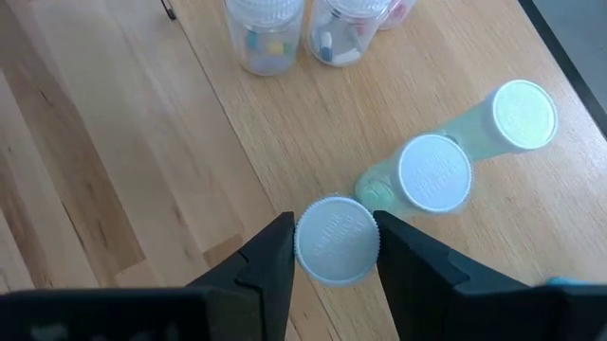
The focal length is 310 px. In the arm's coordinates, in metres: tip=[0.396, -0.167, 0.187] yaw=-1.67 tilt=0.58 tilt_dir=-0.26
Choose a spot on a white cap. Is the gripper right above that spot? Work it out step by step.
White cap: pixel (336, 230)
Spot straight below the gripper: (339, 222)
Error right in the image ≈ -0.005 m
Error up in the image ≈ -0.003 m
Image right, in the arm's axes = (cos(yaw), sin(yaw)) = (cos(-1.67), sin(-1.67)) = (-0.099, -0.995)
Image up, in the arm's axes = (-sin(yaw), cos(yaw)) = (0.995, -0.099)
Move = error right * image right + error up * image up = -0.005 * (-0.099, -0.995) + (-0.003) * (0.995, -0.099) = (-0.002, 0.005) m
Target = tip + move = (0.396, -0.167) + (-0.002, 0.005) = (0.394, -0.162) m
Distance to move = sqrt((-0.002)^2 + 0.005^2) = 0.005 m
Lined up (within 0.02 m)? 0.005 < 0.02, so yes
